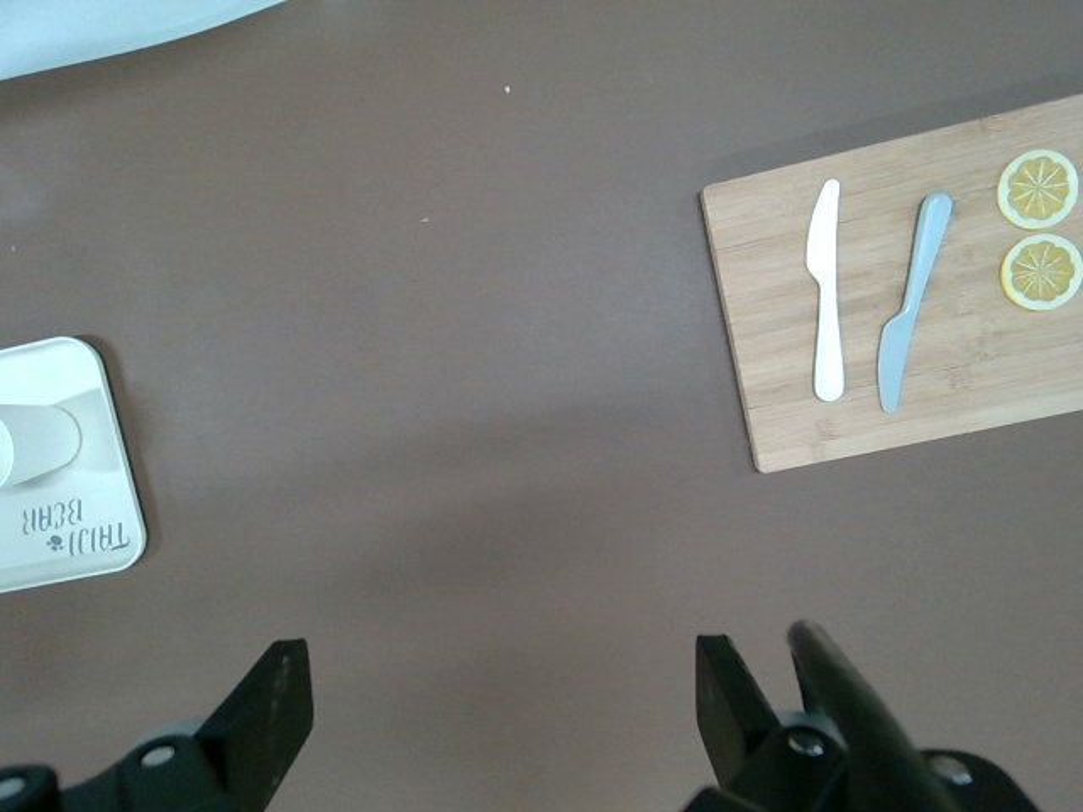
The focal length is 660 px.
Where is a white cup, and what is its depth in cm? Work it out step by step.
Pixel: (39, 435)
Endpoints: (40, 406), (40, 474)
Span in the image = 474 − 406 = 68 px
Physical span ≈ 6.2 cm
Depth = focal length × physical span ÷ span in the image = 660 × 6.2 ÷ 68 = 60.2 cm
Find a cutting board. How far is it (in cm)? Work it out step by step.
Pixel: (990, 362)
Endpoints: (890, 141), (950, 434)
Span in the image = √((950 − 890)² + (434 − 141)²) = 299 px
Physical span ≈ 24.0 cm
Depth = focal length × physical span ÷ span in the image = 660 × 24.0 ÷ 299 = 53.0 cm
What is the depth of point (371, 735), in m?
0.603
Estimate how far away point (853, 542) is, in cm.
55.1
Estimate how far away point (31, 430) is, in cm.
56.5
